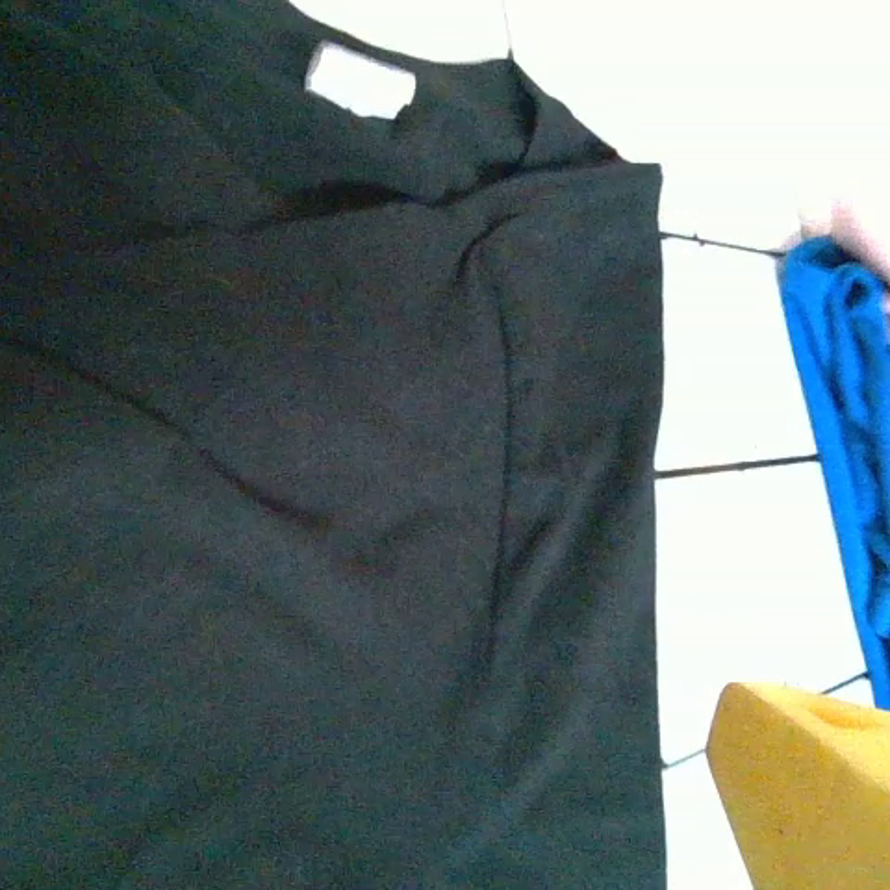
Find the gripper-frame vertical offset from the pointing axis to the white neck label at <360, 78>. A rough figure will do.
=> up: 7 centimetres
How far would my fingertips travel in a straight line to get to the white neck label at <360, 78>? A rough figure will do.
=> 20 centimetres
